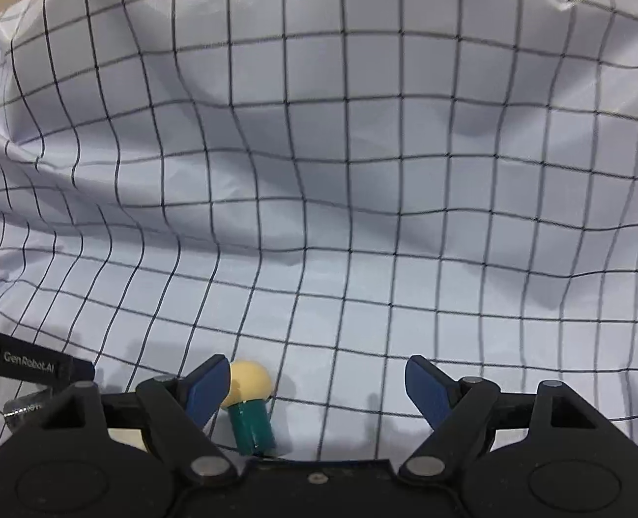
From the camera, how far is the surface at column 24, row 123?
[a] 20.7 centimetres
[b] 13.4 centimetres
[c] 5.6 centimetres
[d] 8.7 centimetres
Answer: [a] 20.7 centimetres
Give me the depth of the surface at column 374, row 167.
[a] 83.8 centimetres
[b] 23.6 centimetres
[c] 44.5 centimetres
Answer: [b] 23.6 centimetres
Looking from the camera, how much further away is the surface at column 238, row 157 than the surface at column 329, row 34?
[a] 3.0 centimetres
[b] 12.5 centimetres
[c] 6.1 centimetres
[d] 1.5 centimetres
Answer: [c] 6.1 centimetres
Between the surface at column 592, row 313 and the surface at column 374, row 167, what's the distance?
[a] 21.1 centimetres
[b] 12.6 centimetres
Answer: [a] 21.1 centimetres
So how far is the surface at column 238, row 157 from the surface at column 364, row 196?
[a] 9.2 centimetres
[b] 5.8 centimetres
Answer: [a] 9.2 centimetres
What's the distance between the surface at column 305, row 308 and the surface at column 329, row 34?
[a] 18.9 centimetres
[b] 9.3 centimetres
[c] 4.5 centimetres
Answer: [a] 18.9 centimetres
